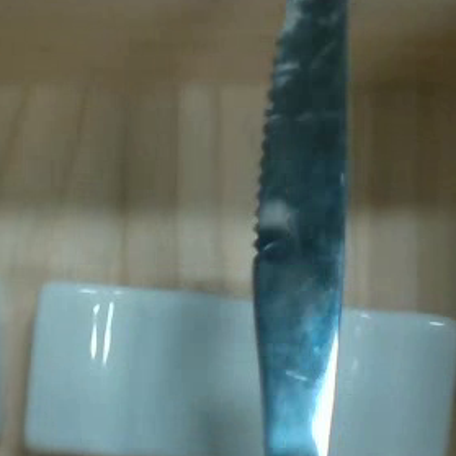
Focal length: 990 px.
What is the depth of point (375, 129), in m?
0.28
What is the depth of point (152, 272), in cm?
27.5
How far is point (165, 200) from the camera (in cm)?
27.8
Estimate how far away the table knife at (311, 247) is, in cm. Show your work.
True size ≈ 1.5 cm
Endpoints: (256, 245), (344, 249)
Size in the image = √((344 − 256)² + (249 − 245)²) = 88 px
Depth = focal length × true size / size in the image = 990 × 1.5 / 88 = 16.9 cm
